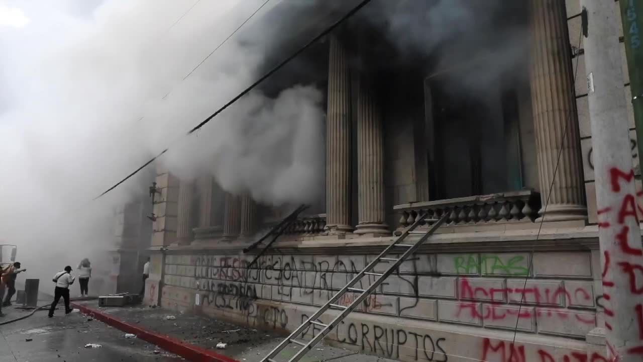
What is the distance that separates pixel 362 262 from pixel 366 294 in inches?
71.7

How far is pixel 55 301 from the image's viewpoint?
1141cm

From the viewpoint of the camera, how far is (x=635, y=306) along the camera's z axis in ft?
8.45

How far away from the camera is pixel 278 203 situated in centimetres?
1053

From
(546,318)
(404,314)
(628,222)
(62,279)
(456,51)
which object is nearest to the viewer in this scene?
(628,222)

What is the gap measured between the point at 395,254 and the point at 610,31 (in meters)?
4.20

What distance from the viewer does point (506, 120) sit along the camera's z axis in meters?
6.94

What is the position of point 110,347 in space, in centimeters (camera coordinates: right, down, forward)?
(-369, 292, 770)

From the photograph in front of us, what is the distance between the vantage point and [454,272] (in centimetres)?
573

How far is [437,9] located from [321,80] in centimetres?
370

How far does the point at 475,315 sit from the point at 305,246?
3.37 m

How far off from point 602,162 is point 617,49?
0.75m

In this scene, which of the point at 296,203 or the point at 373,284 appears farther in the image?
the point at 296,203

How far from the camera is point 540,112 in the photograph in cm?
551

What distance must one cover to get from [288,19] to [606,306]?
8.11 m

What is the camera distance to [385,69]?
8609 mm

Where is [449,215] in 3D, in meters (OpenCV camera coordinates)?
(1.87, 0.51, 6.41)

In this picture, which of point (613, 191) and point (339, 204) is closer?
point (613, 191)

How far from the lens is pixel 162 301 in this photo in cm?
1282

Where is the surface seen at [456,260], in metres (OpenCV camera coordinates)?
(1.77, 1.04, 5.73)

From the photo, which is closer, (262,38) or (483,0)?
(483,0)

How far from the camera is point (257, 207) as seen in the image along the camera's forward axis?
36.4 ft

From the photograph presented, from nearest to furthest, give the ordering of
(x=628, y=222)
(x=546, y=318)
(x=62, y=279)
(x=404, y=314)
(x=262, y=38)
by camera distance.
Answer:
1. (x=628, y=222)
2. (x=546, y=318)
3. (x=404, y=314)
4. (x=262, y=38)
5. (x=62, y=279)
